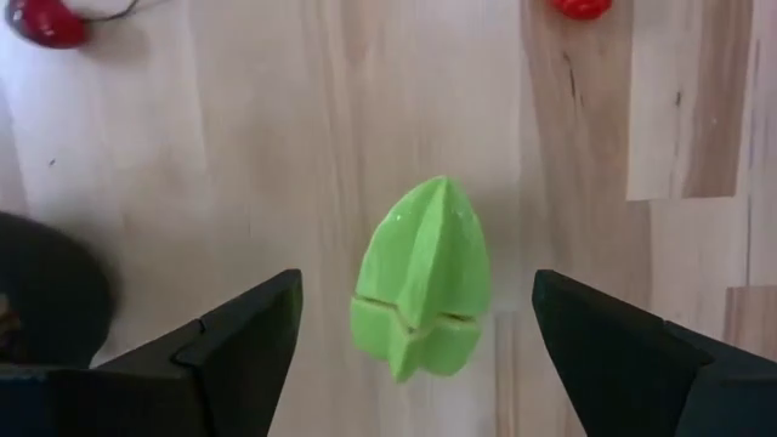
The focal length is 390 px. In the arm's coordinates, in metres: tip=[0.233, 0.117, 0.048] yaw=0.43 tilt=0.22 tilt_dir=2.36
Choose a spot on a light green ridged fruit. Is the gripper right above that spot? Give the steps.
Light green ridged fruit: pixel (419, 302)
Where the gripper would land: (427, 266)
Offset right in the picture: about -0.003 m
Offset up in the picture: about -0.013 m
Picture right, in the arm's axes = (cos(yaw), sin(yaw)) = (cos(0.43), sin(0.43)) = (0.909, 0.417)
Picture up, in the arm's axes = (-sin(yaw), cos(yaw)) = (-0.417, 0.909)
Move = offset right * picture right + offset up * picture up = -0.003 * (0.909, 0.417) + (-0.013) * (-0.417, 0.909) = (0.003, -0.013) m
Target = tip + move = (0.233, 0.117) + (0.003, -0.013) = (0.236, 0.104) m
Distance to move = sqrt(0.003^2 + (-0.013)^2) = 0.013 m
Lined up (within 0.02 m)? 0.013 < 0.02, so yes
